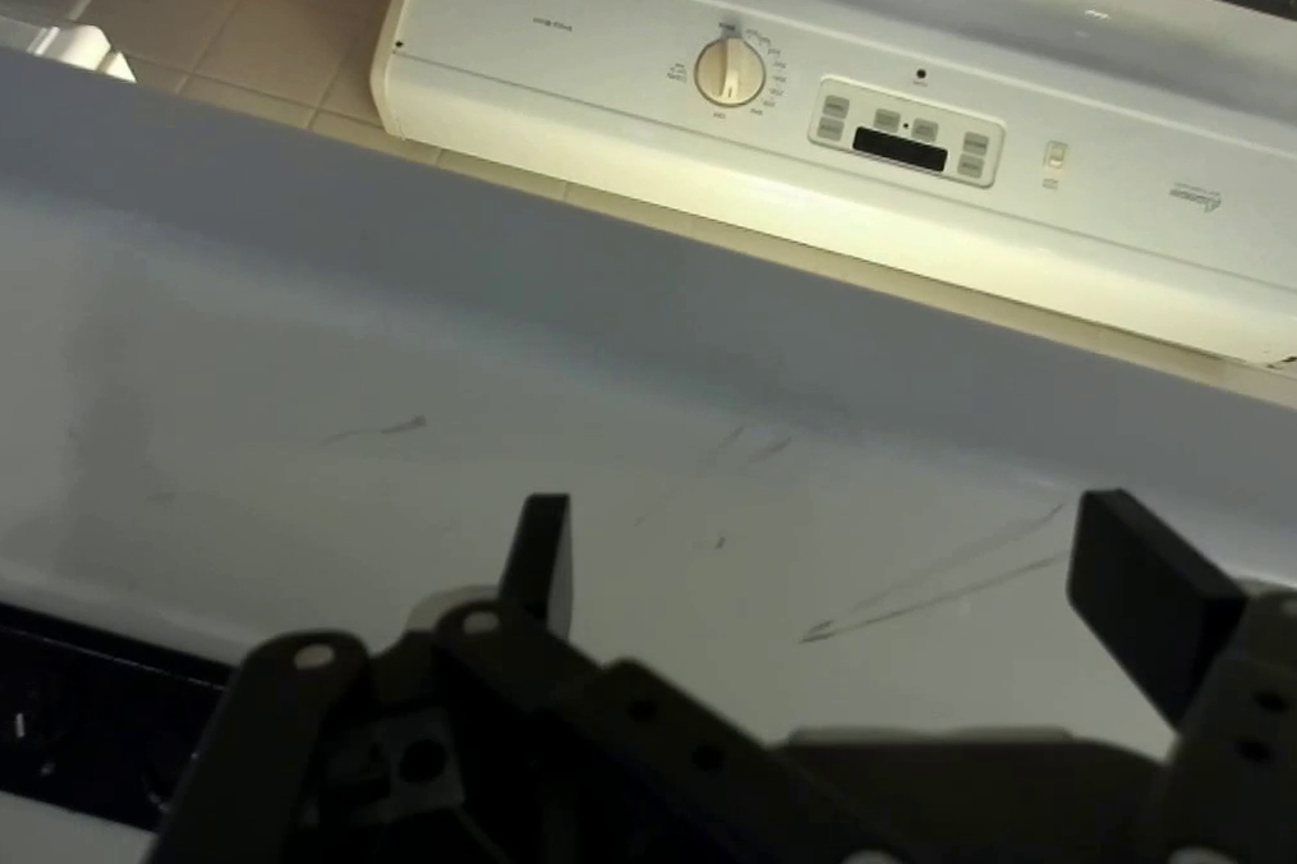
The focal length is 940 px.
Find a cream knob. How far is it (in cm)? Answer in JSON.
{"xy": [731, 70], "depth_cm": 72.5}
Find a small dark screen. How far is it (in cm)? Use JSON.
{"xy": [897, 150], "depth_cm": 72.5}
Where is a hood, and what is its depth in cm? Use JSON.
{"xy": [275, 354], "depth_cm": 20.1}
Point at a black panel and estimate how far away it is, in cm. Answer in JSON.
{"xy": [56, 709], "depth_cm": 28.2}
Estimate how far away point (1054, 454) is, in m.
0.19
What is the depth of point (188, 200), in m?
0.19
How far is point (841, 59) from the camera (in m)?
0.73
